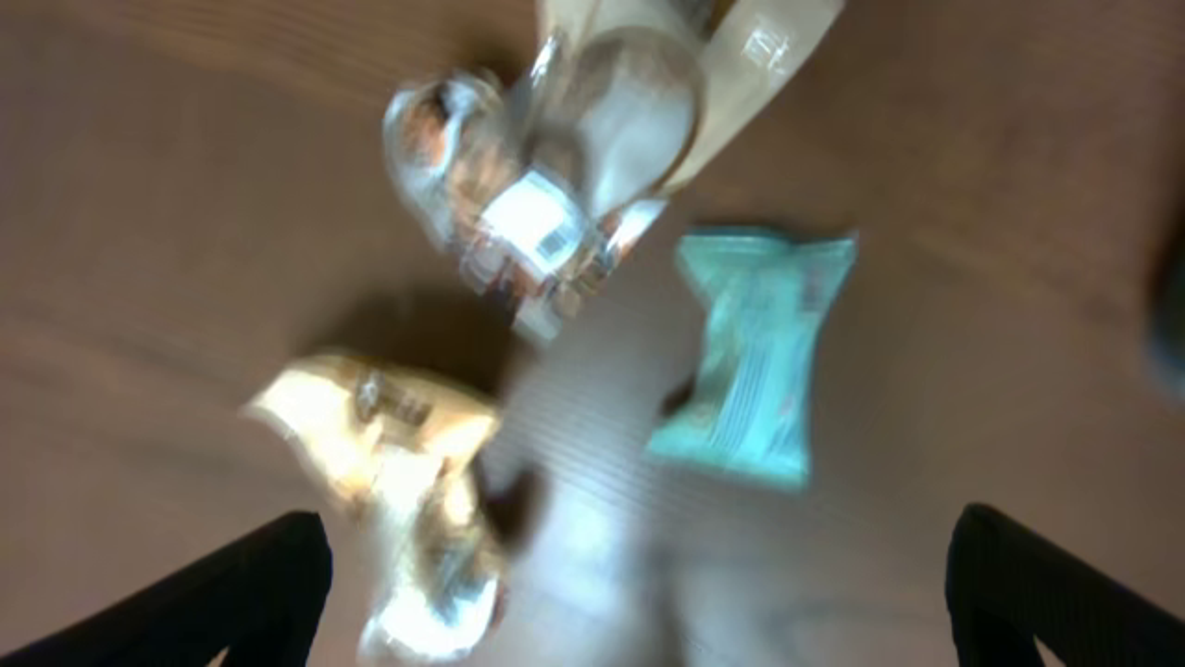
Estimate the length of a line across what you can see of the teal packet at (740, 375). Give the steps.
Real size ≈ 12.5 cm
Endpoints: (721, 472), (770, 234)
Size in the image = √((770 − 721)² + (472 − 234)²) = 243 px
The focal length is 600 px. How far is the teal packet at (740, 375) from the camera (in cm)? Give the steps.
Depth = focal length × real size ÷ size in the image = 600 × 12.5 ÷ 243 = 30.9 cm
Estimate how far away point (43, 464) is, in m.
0.405
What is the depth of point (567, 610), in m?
0.366
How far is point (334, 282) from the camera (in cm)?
35.9
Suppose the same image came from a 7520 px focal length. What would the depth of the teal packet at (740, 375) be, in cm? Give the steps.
Depth = focal length × real size ÷ size in the image = 7520 × 12.5 ÷ 243 = 386.8 cm
